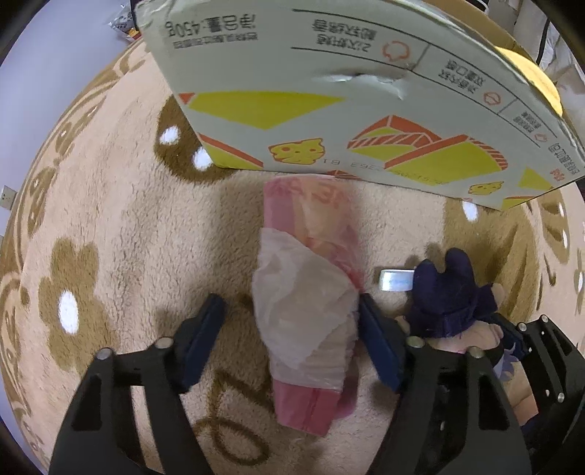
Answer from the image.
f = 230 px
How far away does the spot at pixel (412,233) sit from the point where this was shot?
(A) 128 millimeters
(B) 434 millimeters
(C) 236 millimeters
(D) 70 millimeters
(A)
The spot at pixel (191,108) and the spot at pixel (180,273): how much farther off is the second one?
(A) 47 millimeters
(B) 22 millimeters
(A)
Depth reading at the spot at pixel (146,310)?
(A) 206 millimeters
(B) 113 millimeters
(B)
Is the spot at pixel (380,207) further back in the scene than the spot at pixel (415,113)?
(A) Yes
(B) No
(A)
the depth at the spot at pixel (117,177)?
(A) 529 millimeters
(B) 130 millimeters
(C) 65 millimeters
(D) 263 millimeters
(B)
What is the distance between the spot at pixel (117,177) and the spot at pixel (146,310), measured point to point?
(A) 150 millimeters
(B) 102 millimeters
(B)
